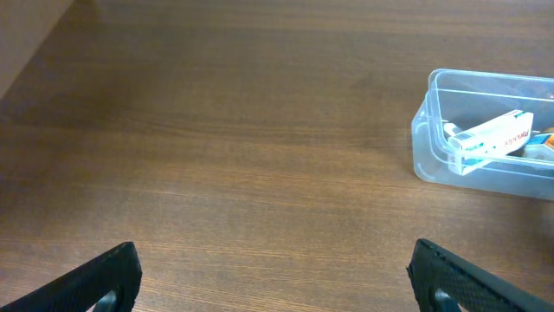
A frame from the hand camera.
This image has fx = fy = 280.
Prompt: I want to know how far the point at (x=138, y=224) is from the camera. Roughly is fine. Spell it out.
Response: Thirty-nine centimetres

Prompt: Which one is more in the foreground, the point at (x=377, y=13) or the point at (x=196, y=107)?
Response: The point at (x=196, y=107)

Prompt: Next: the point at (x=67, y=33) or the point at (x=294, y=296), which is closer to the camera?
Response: The point at (x=294, y=296)

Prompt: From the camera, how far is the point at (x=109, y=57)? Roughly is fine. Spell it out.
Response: Fifty-five centimetres

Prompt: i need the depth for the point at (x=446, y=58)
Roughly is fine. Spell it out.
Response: Fifty-two centimetres

